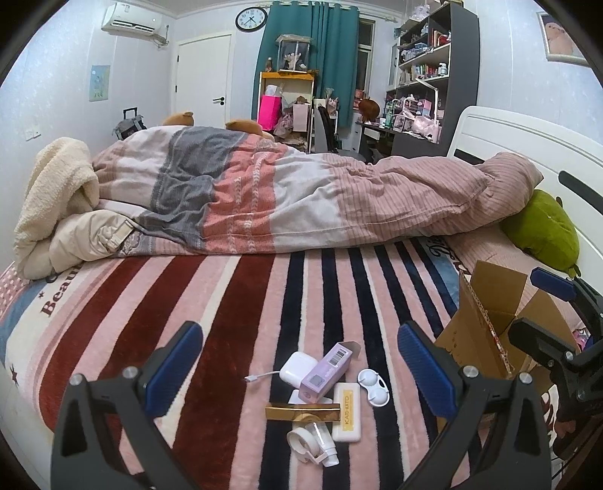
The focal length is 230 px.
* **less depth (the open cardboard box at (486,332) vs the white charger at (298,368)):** The open cardboard box
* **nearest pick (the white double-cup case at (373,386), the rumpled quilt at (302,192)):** The white double-cup case
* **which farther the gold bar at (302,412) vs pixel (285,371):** Pixel (285,371)
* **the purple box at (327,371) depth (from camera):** 10.0 inches
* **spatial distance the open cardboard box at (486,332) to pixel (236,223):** 18.9 inches
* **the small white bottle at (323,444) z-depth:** 7.7 inches
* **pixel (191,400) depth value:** 8.9 inches
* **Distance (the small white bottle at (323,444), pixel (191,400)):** 6.7 inches
